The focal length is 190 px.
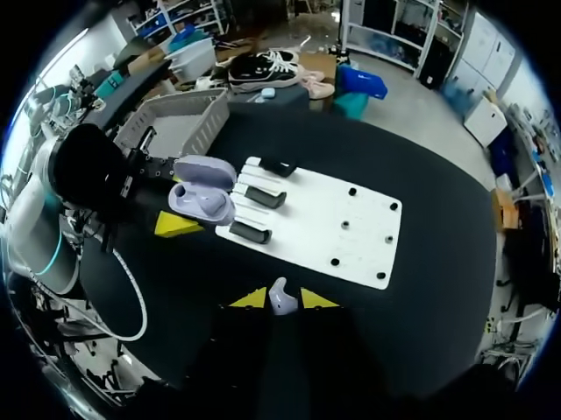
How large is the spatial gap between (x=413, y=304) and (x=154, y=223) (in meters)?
0.379

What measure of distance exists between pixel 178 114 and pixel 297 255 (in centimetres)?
52.1

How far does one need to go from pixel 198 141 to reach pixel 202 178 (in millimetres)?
263

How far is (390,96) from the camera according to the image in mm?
1428

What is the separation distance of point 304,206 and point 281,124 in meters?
0.204

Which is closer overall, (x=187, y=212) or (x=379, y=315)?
(x=187, y=212)

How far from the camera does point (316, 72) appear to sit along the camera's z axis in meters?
0.724

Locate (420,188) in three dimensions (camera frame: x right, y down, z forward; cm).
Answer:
(27.8, -6.4, 30.1)

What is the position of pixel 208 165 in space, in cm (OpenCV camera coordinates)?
(-4.9, -3.5, 10.8)

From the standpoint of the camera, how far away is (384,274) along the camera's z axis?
0.251m

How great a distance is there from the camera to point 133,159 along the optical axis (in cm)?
12.0

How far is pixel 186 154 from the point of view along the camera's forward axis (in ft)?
0.967

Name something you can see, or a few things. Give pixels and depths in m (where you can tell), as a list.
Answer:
- case [204, 197]: 0.116 m
- board [325, 224]: 0.288 m
- small lavender earbud [278, 297]
- grey basket [175, 123]: 0.415 m

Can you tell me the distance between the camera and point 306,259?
27.5 centimetres

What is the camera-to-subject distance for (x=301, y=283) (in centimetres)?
27.1

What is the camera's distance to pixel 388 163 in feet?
1.056

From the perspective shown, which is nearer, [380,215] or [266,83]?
[380,215]

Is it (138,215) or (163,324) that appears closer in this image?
(138,215)
